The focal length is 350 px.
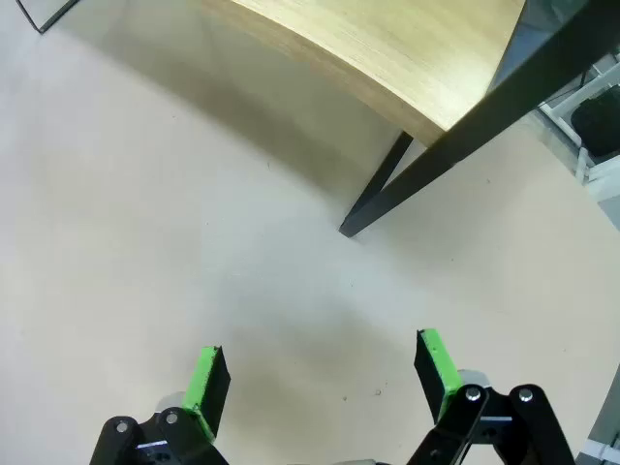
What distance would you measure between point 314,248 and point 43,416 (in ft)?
1.032

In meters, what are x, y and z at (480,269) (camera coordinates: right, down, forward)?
(0.139, 0.021, 0.255)

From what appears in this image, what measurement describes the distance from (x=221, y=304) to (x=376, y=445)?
0.165 m

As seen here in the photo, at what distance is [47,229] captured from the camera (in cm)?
26.8

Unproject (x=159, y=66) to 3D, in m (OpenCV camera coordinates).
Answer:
(-0.134, -0.164, 0.281)

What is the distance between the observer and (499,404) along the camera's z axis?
0.086 metres

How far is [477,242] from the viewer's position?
0.843 ft

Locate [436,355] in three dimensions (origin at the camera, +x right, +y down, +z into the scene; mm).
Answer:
(45, 38, 111)

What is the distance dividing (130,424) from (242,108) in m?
0.250

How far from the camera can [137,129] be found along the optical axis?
0.274 m

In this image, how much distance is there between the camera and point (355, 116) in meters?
0.270

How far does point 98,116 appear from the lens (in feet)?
0.911

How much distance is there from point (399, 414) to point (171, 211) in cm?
23.9

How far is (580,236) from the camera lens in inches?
9.97

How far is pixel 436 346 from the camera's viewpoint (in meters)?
0.116

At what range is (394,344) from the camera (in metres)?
0.251

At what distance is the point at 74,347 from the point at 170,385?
0.099 metres

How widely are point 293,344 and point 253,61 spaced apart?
0.236 m
